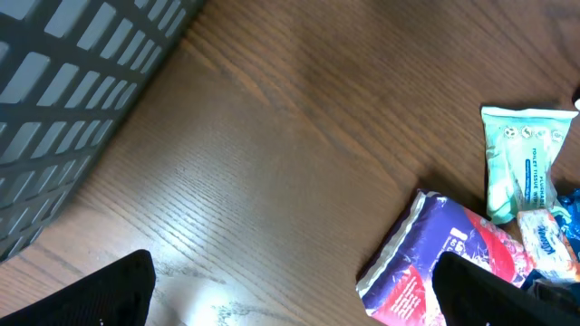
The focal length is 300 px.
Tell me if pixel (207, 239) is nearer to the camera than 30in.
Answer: Yep
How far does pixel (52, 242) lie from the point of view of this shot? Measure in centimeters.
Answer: That's 29.6cm.
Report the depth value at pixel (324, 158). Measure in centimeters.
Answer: Approximately 30.9cm.
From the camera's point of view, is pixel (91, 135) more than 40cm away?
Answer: Nope
